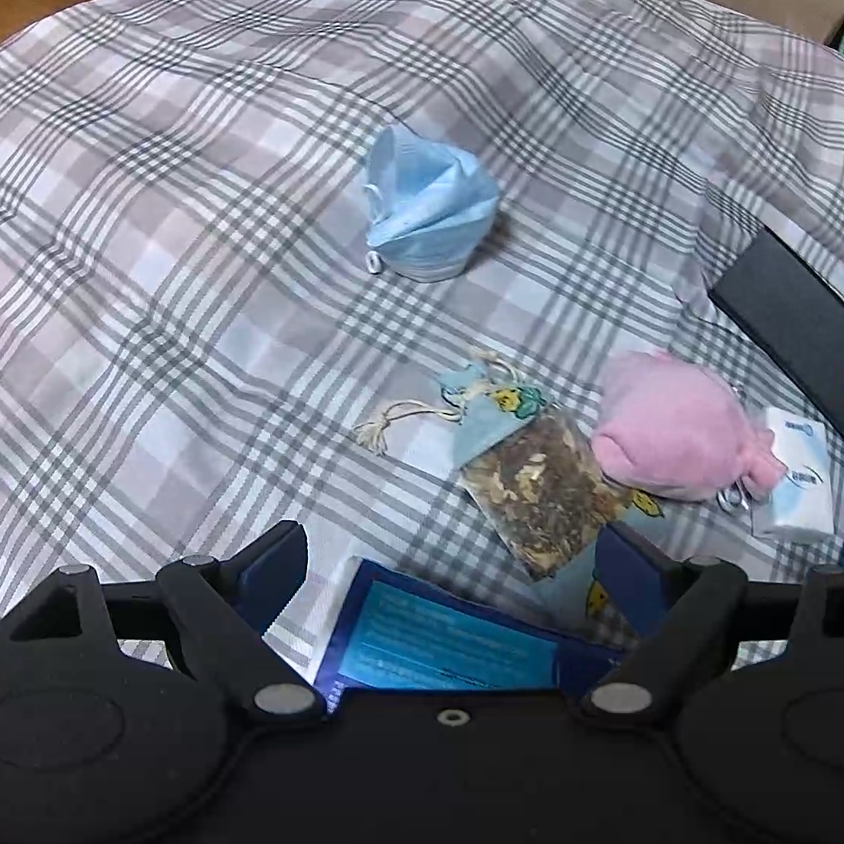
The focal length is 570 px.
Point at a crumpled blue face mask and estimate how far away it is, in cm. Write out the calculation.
Position in the image: (432, 213)
Endpoints: (366, 195), (495, 219)
Size in the image = √((495 - 366)² + (219 - 195)²) = 131 px
Physical size ≈ 7.5 cm
Depth = focal length · physical size / size in the image = 570 · 7.5 / 131 = 32.6 cm
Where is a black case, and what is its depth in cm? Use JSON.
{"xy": [811, 335], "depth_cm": 33.5}
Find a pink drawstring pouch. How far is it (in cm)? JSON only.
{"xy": [677, 435], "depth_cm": 25.7}
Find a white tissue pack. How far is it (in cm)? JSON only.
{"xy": [796, 481], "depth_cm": 28.1}
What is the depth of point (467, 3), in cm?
41.5
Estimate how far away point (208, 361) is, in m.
0.29
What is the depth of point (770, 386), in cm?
34.4
